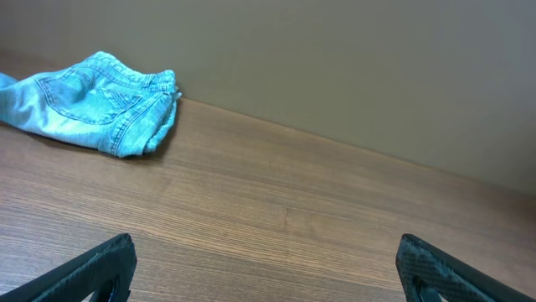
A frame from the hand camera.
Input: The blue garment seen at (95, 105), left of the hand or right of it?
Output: Left, I think.
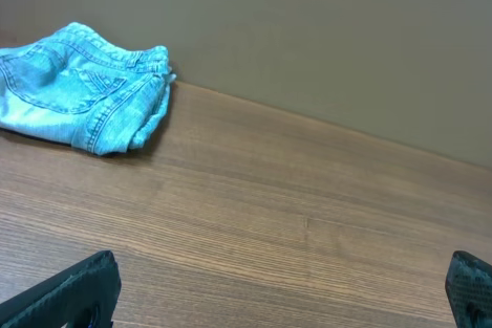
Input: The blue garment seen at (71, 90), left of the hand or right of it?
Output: Left, I think.
